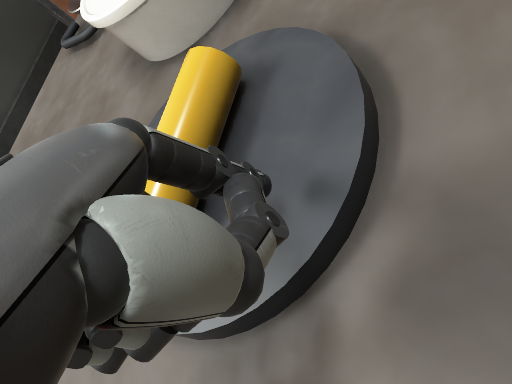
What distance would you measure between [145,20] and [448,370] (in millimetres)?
298

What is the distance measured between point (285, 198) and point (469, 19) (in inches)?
4.43

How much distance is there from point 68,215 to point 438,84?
0.560 feet

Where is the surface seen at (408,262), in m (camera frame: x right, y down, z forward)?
(0.057, 0.026, 0.171)

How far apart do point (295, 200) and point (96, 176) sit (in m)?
0.120

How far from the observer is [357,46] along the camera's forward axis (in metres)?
0.238

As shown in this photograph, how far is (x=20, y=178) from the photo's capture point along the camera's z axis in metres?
0.075

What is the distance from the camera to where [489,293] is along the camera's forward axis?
14.9 cm

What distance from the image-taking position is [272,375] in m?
0.187

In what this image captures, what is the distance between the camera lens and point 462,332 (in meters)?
0.149

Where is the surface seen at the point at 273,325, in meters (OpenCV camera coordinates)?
(0.008, 0.058, 0.198)

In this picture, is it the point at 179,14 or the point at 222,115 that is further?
the point at 179,14

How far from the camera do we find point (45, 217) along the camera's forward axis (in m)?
0.070

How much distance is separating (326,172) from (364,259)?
0.129ft

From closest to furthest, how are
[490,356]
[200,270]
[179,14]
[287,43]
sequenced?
[200,270] → [490,356] → [287,43] → [179,14]

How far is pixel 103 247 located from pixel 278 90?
17.1cm

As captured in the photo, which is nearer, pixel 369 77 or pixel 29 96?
pixel 369 77

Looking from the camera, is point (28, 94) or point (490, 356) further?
point (28, 94)

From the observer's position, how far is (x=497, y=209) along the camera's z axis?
159 millimetres

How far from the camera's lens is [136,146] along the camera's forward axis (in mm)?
105

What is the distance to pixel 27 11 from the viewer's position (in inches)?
118.02

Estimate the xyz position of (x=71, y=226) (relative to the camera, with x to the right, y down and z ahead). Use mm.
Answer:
(-29, 5, 73)

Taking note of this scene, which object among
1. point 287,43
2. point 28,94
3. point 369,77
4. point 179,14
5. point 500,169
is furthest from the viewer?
point 28,94
